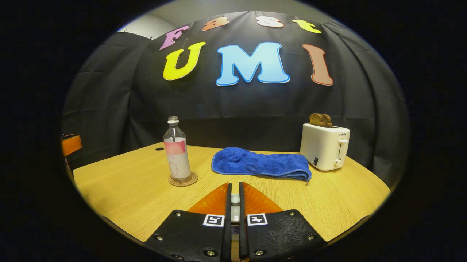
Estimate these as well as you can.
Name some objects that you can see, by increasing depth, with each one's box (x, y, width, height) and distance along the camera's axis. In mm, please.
- clear plastic bottle: [163, 116, 29, 66]; 258 mm
- white toaster: [300, 123, 50, 48]; 273 mm
- round woven coaster: [169, 172, 29, 15]; 301 mm
- blue towel: [212, 147, 99, 35]; 393 mm
- blue letter M: [216, 42, 74, 44]; 437 mm
- yellow letter U: [163, 42, 43, 38]; 561 mm

